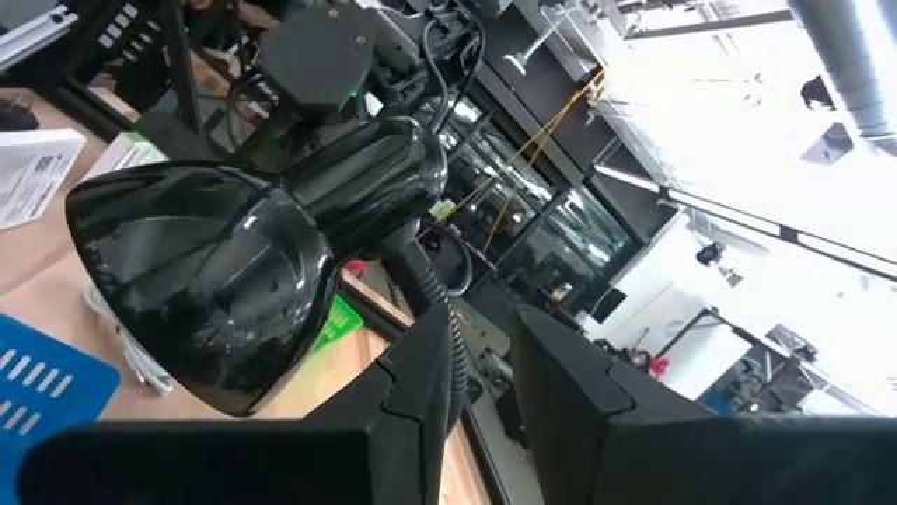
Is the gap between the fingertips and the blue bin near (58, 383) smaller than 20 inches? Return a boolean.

true

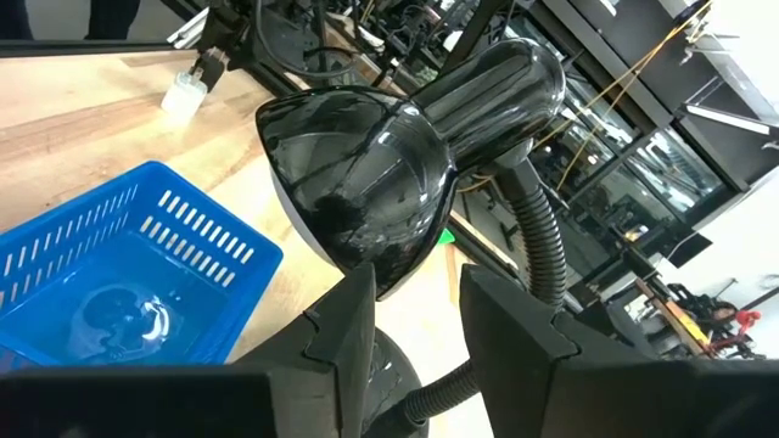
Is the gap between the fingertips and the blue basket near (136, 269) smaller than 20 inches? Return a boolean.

true

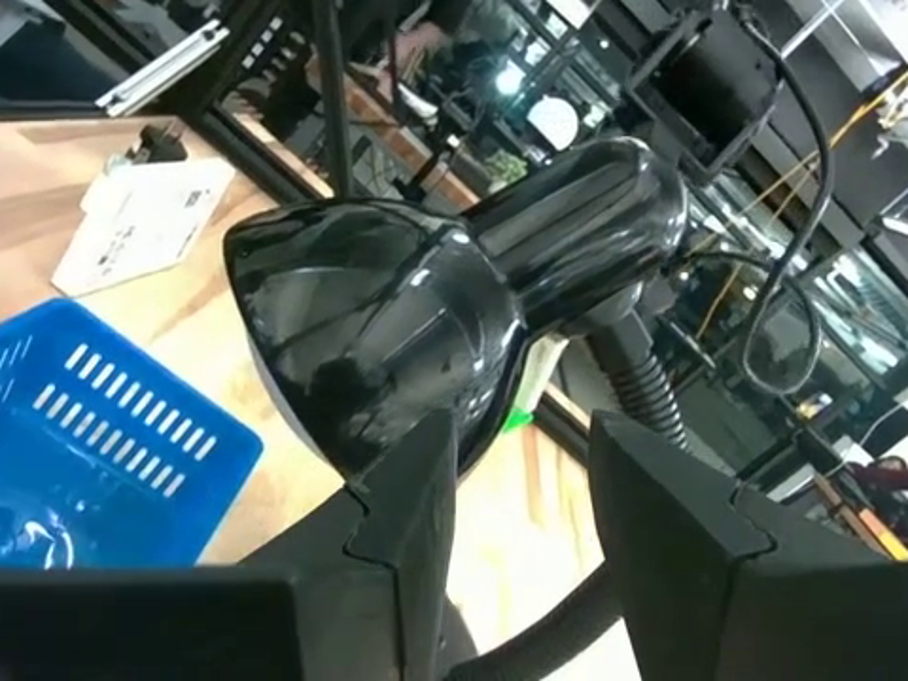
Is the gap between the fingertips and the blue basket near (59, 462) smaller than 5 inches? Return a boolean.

false

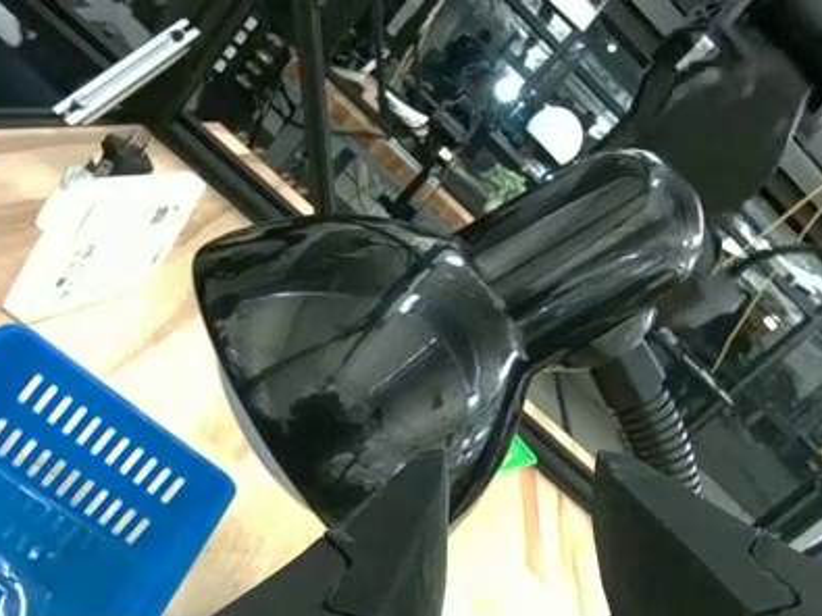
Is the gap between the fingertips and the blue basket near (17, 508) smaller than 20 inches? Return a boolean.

true

